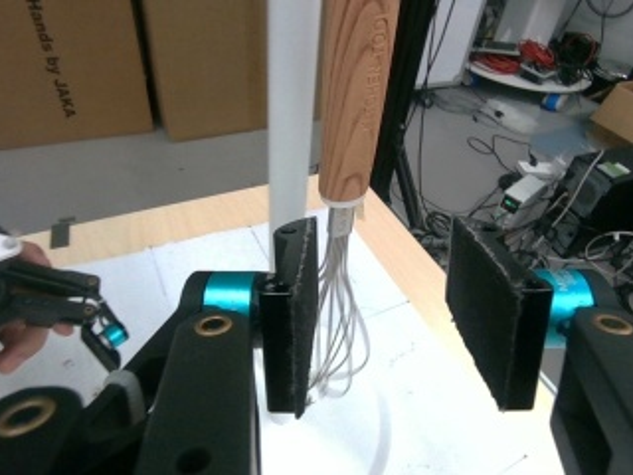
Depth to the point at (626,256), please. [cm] 145.5
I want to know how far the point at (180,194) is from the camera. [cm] 163.8
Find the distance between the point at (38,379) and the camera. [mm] 411
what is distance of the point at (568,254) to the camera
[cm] 152.7
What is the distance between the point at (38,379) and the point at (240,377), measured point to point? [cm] 44.6
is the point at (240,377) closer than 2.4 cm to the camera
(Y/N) N.
